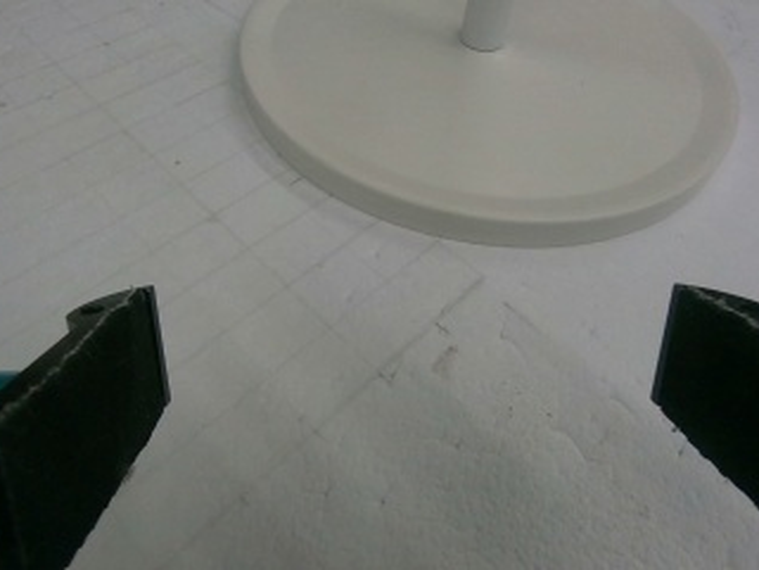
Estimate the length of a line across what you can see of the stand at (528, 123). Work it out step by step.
Physical span ~ 18.2 cm
Opposite edges: (257, 123), (736, 123)
Span in pixels = 736 - 257 = 479 px
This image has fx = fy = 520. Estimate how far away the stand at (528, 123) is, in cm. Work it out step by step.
Distance = focal length * physical span / span in pixels = 520 * 18.2 / 479 = 19.8 cm
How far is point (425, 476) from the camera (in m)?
0.126
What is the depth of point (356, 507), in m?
0.121
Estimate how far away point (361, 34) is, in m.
0.218
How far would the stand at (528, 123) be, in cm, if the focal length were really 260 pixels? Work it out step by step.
Distance = focal length * physical span / span in pixels = 260 * 18.2 / 479 = 9.9 cm
